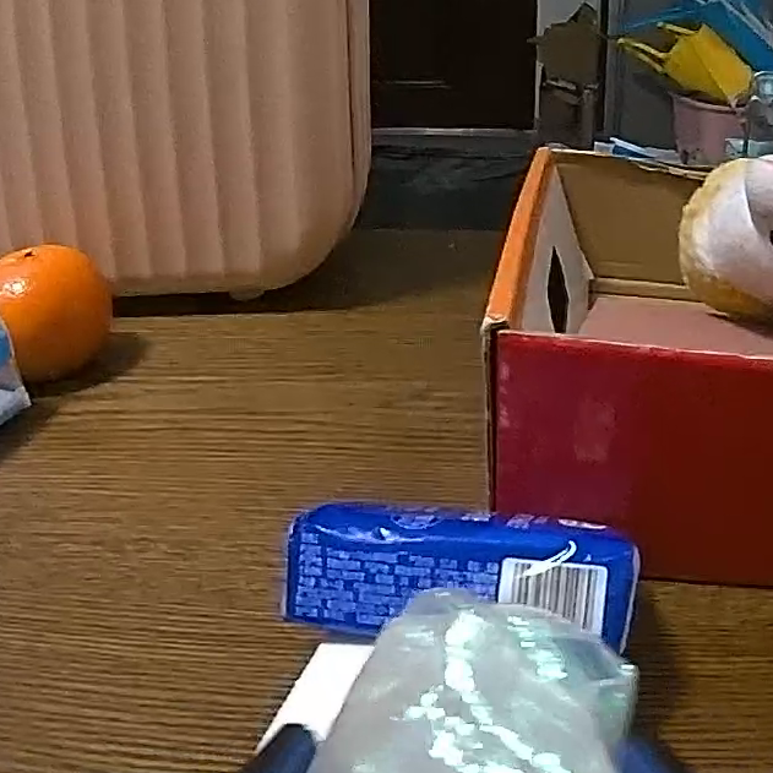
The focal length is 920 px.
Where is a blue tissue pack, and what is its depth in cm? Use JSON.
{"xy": [353, 560], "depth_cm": 19.5}
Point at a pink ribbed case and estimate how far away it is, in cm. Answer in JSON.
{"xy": [14, 25], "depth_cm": 32.9}
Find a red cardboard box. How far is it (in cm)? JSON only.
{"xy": [640, 412], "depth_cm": 22.1}
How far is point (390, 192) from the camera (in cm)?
119.0
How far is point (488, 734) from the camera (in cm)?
13.0
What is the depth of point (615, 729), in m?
0.134
